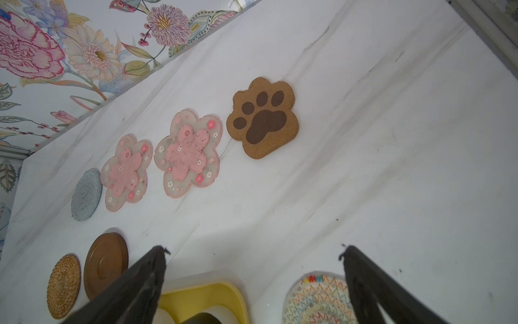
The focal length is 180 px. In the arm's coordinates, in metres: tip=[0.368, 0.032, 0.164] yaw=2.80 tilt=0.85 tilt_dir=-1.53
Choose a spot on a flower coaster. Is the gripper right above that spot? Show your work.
Flower coaster: at (186, 157)
Going straight down, the gripper lands at: (297, 231)
Offset right in the image ≈ -0.189 m
Offset up in the image ≈ 0.114 m
Image right, in the arm's axes = (cos(yaw), sin(yaw)) = (cos(2.80), sin(2.80)) = (-0.942, 0.335)
Image up, in the arm's axes = (-sin(yaw), cos(yaw)) = (-0.335, -0.942)
Move = offset right × image right + offset up × image up = -0.189 × (-0.942, 0.335) + 0.114 × (-0.335, -0.942) = (0.140, -0.171) m
Goal = tip + move = (0.368, 0.032) + (0.140, -0.171) = (0.508, -0.139) m
Length of the move = √(0.140² + (-0.171)²) = 0.221 m
Lined up (within 0.02 m)? 0.221 ≥ 0.02, so no
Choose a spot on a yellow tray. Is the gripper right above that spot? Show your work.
Yellow tray: at (184, 301)
Going straight down, the gripper lands at: (297, 231)
Offset right in the image ≈ -0.166 m
Offset up in the image ≈ -0.091 m
Image right, in the arm's axes = (cos(yaw), sin(yaw)) = (cos(2.80), sin(2.80)) = (-0.942, 0.335)
Image up, in the arm's axes = (-sin(yaw), cos(yaw)) = (-0.335, -0.942)
Move = offset right × image right + offset up × image up = -0.166 × (-0.942, 0.335) + (-0.091) × (-0.335, -0.942) = (0.187, 0.030) m
Goal = tip + move = (0.368, 0.032) + (0.187, 0.030) = (0.555, 0.062) m
Length of the move = √(0.187² + 0.030²) = 0.189 m
Lined up (within 0.02 m)? 0.189 ≥ 0.02, so no
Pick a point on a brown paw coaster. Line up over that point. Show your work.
Brown paw coaster: at (261, 122)
Going straight down, the gripper lands at: (297, 231)
Offset right in the image ≈ -0.042 m
Offset up in the image ≈ 0.148 m
Image right, in the arm's axes = (cos(yaw), sin(yaw)) = (cos(2.80), sin(2.80)) = (-0.942, 0.335)
Image up, in the arm's axes = (-sin(yaw), cos(yaw)) = (-0.335, -0.942)
Move = offset right × image right + offset up × image up = -0.042 × (-0.942, 0.335) + 0.148 × (-0.335, -0.942) = (-0.010, -0.153) m
Goal = tip + move = (0.368, 0.032) + (-0.010, -0.153) = (0.358, -0.121) m
Length of the move = √((-0.010)² + (-0.153)²) = 0.153 m
Lined up before moving (within 0.02 m)? 0.153 ≥ 0.02, so no
